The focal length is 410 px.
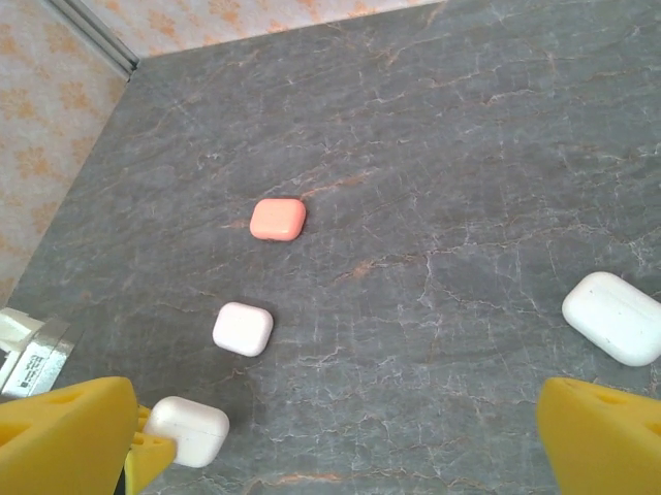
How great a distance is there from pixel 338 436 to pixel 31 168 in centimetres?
68.7

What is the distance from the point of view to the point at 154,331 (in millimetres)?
441

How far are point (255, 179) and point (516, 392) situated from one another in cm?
34.4

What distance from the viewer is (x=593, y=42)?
0.366 meters

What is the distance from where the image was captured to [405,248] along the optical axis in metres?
0.358

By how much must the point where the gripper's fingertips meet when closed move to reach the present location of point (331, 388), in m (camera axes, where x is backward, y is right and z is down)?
(-0.240, -0.003, 0.084)

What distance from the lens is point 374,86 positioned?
458mm

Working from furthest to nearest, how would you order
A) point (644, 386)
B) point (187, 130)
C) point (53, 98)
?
point (53, 98), point (187, 130), point (644, 386)

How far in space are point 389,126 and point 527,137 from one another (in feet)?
0.444

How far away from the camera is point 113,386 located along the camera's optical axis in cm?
8.5

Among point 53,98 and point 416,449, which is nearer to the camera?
point 416,449

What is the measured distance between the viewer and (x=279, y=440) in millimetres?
332

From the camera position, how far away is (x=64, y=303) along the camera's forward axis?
0.530 metres

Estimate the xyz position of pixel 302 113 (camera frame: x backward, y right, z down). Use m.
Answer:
(-0.490, -0.040, -0.158)

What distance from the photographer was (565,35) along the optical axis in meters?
0.382

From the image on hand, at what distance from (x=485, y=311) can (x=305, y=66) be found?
391 millimetres

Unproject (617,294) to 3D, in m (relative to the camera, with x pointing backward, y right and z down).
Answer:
(-0.258, 0.182, 0.032)

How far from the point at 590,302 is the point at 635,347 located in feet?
0.114

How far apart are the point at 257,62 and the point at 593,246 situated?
0.489 metres

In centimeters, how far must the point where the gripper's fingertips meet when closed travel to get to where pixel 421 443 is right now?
23.1

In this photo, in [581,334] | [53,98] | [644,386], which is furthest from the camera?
[53,98]

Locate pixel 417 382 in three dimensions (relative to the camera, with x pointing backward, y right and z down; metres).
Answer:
(-0.307, 0.063, 0.105)

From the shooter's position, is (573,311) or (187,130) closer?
(573,311)

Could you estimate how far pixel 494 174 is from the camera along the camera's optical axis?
35.2 centimetres

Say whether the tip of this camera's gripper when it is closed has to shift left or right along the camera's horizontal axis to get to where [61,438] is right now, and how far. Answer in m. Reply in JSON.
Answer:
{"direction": "left", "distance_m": 0.048}

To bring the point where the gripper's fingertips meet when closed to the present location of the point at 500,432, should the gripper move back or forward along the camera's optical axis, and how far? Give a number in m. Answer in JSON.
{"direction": "forward", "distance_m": 0.178}
